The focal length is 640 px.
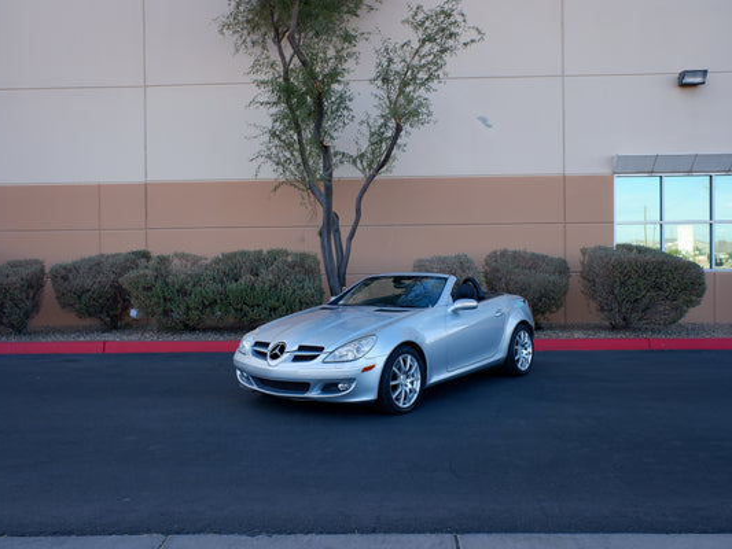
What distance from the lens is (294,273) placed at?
11284 millimetres

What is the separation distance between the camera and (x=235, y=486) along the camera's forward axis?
4376 millimetres

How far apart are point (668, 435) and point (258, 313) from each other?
7.02 meters

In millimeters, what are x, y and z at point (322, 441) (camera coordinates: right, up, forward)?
(-367, -1398, 5396)

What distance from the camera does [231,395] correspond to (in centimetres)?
712

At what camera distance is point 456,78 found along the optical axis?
1301cm

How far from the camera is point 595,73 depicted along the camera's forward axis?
12.9 m

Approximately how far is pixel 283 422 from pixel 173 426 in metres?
1.00

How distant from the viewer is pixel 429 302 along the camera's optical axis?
276 inches

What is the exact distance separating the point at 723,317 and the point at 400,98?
7743 mm

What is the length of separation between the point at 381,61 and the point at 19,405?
818cm

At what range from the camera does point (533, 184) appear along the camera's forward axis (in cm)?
1294

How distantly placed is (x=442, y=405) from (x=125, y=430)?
121 inches

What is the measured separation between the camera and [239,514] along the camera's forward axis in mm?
3921

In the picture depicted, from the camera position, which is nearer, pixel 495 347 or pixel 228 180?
pixel 495 347

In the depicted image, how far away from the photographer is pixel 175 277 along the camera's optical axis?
36.3 feet

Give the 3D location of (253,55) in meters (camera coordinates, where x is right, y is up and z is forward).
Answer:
(-2.29, 4.47, 13.16)

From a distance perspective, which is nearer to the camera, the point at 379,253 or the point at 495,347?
the point at 495,347

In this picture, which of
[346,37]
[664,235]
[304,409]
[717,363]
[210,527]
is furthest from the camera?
[664,235]

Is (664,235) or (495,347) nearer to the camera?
(495,347)

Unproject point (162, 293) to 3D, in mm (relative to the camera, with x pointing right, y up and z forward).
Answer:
(-3442, -314, 10956)

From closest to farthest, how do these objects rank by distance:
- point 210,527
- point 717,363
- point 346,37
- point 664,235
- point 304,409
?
1. point 210,527
2. point 304,409
3. point 717,363
4. point 346,37
5. point 664,235

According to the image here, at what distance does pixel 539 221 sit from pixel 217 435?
9125 millimetres
